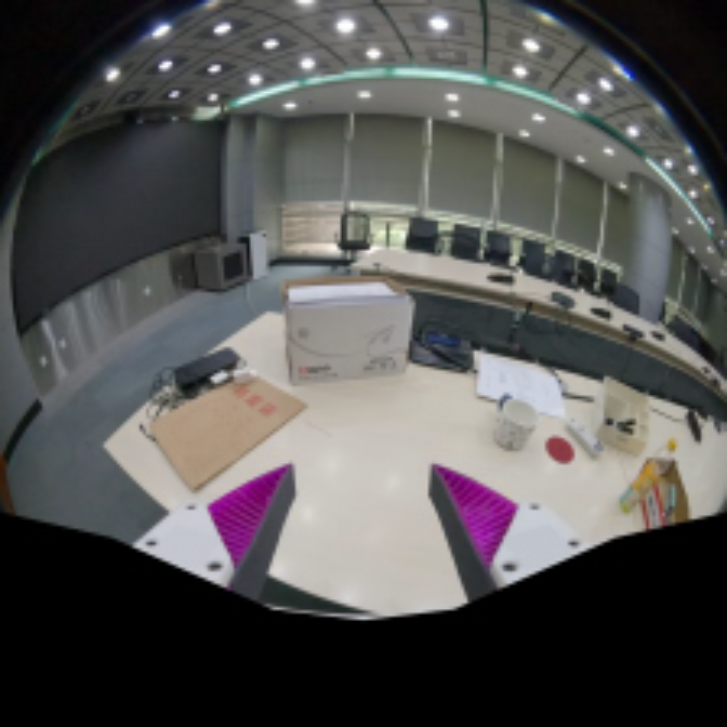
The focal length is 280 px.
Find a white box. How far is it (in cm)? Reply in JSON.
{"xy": [348, 329], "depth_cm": 67.9}
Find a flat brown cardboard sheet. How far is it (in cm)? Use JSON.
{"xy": [228, 430], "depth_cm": 56.9}
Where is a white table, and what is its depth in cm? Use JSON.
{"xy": [358, 472], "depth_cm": 51.5}
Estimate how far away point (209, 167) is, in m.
2.887
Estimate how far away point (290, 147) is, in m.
4.086
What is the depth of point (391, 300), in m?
0.672
